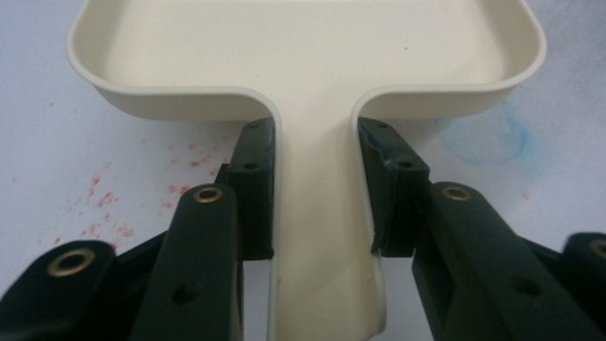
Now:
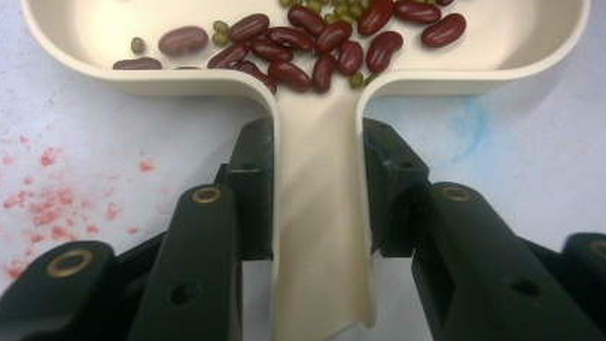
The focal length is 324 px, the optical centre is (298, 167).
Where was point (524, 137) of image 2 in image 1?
[559, 148]
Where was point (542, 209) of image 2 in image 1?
[580, 196]
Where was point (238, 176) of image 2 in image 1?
on the gripper
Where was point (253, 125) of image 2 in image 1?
on the gripper
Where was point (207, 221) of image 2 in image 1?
on the gripper
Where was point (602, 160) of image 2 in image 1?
out of view
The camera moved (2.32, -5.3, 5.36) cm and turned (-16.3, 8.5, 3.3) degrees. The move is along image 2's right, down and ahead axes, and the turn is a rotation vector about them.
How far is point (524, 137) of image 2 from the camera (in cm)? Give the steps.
Match in image 1: (559, 148)
Lens distortion: small
Corrected for the turn = (559, 148) rotated by (16.3, -8.5, -3.3) degrees = (497, 45)
Shift in y = 45 - 137 = -92 px
Pixels from centre = 45 - 167 = -122 px
Depth = (focal length * move down - pixels from centre * move ahead) / shift = (324 * (-5.3) - (-122) * 5.36) / (-92) = (-1717.2 - (-653.92)) / (-92) = -1063.28 / (-92) = 11.6 cm
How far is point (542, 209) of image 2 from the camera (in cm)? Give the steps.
Match in image 1: (580, 196)
Lens distortion: small
Corrected for the turn = (580, 196) rotated by (16.3, -8.5, -3.3) degrees = (508, 91)
Shift in y = 91 - 209 = -118 px
Pixels from centre = 91 - 167 = -76 px
Depth = (focal length * move down - pixels from centre * move ahead) / shift = (324 * (-5.3) - (-76) * 5.36) / (-118) = (-1717.2 - (-407.36)) / (-118) = -1309.84 / (-118) = 11.1 cm
